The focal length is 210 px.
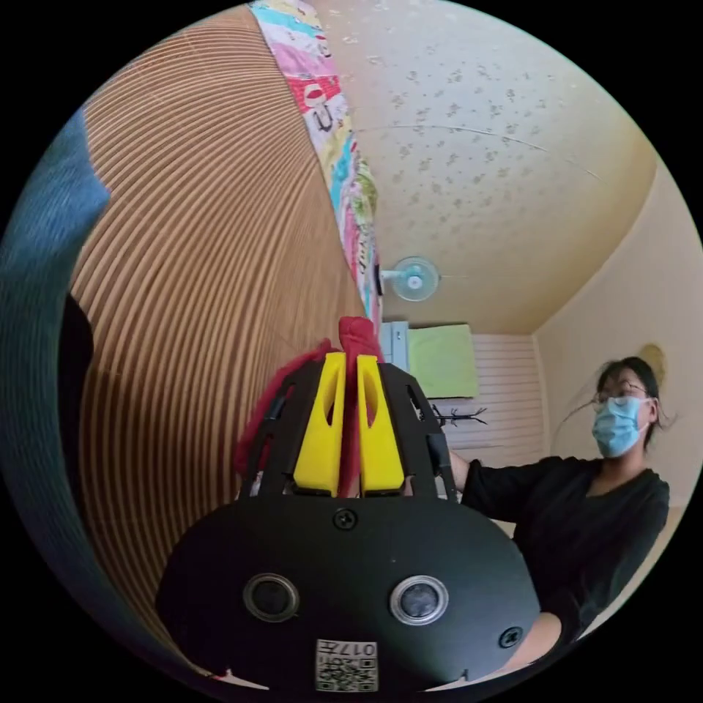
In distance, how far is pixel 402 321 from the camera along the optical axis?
2.690 metres

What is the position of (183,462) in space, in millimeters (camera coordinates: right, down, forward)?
(-119, 73, 103)

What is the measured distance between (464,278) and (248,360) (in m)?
2.133

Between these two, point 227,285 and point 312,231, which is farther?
point 312,231

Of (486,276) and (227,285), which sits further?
(486,276)

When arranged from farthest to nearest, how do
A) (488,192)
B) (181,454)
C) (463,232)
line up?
(463,232) → (488,192) → (181,454)

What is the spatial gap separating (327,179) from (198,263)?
1.535 ft

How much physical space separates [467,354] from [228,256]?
2.863m

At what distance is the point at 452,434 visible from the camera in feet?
8.299

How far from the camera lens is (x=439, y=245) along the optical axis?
1418 millimetres

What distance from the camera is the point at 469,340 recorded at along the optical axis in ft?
8.380

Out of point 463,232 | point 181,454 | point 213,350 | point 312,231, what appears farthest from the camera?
point 463,232

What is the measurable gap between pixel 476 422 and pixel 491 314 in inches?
59.17

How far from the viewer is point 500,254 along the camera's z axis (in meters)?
1.381

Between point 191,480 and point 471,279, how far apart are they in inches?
89.33

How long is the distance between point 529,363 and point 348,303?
11.719 feet

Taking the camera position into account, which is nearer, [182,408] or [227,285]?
[182,408]

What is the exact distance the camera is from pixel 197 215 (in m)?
0.110

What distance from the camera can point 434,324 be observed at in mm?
2730

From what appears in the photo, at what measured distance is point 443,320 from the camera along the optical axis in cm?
261.2

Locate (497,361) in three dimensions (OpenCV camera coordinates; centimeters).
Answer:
(227.6, 4.4, 281.6)

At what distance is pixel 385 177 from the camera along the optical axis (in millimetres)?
922

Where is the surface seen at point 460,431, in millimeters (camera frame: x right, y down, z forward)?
(1478, 1010, 2533)
